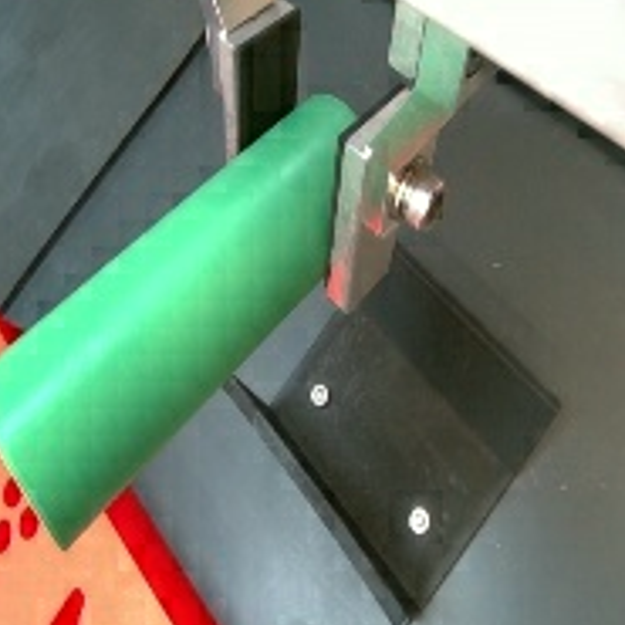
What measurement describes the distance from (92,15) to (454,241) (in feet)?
0.938

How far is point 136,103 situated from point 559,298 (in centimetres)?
31.3

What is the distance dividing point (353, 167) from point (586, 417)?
0.706ft

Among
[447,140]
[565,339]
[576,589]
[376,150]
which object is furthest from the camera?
[447,140]

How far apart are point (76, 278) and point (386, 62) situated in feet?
0.842

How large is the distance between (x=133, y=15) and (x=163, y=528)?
0.281 metres

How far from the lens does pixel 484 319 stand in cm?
30.8

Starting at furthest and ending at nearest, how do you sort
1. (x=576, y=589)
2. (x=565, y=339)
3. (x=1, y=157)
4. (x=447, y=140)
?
(x=1, y=157) > (x=447, y=140) > (x=565, y=339) > (x=576, y=589)

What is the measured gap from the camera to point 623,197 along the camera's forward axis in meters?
0.307

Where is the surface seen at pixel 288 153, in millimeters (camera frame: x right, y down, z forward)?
(-6, -32, 142)

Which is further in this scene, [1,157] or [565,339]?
[1,157]

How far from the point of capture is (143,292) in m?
0.119

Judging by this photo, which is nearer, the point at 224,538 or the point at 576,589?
the point at 576,589

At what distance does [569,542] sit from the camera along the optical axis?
0.269 metres

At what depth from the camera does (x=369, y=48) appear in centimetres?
37.7

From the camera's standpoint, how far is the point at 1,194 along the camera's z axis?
382mm

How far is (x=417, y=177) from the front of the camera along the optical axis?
13.1cm

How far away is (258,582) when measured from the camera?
300 millimetres

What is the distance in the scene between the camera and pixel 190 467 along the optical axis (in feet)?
1.078

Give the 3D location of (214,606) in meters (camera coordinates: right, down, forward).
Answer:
(-0.057, 0.129, 0.303)

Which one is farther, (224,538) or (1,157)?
(1,157)

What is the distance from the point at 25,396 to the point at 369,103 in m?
0.303

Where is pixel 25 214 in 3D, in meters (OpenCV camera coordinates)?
(-0.221, -0.057, 0.390)
